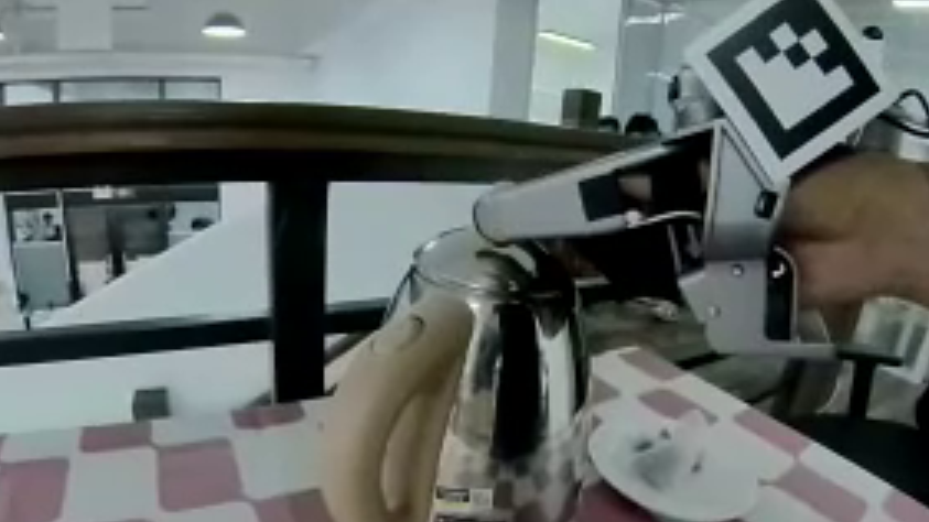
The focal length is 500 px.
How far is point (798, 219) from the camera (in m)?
0.18
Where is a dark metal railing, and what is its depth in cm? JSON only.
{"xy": [345, 150], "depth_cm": 49.9}
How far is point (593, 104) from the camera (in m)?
2.30
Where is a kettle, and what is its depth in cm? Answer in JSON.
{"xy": [457, 414], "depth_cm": 25.7}
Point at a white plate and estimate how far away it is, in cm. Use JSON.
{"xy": [722, 487], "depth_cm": 36.7}
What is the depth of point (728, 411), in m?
0.50
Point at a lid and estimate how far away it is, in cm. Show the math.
Pixel: (464, 262)
Opposite edges: (420, 248), (571, 286)
Size in the image = √((571 - 420)² + (286 - 248)²) = 156 px
True size ≈ 8.7 cm
Depth = focal length · true size / size in the image = 500 · 8.7 / 156 = 27.9 cm
